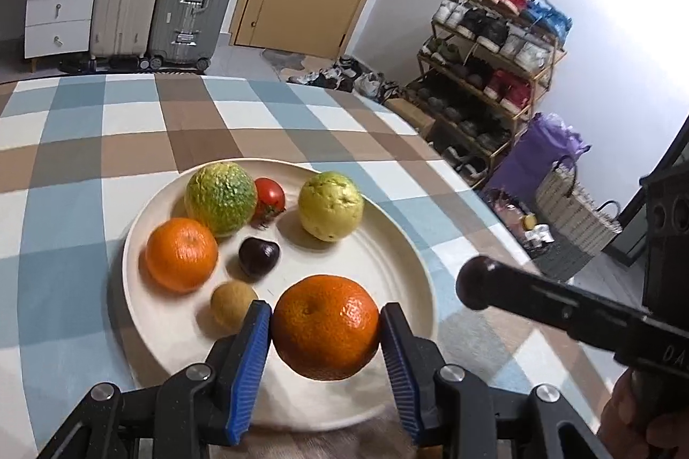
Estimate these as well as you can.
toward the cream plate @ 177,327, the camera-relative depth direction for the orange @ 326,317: farther
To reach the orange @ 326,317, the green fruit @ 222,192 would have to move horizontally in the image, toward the right.
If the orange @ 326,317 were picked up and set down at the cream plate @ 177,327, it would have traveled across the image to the left.
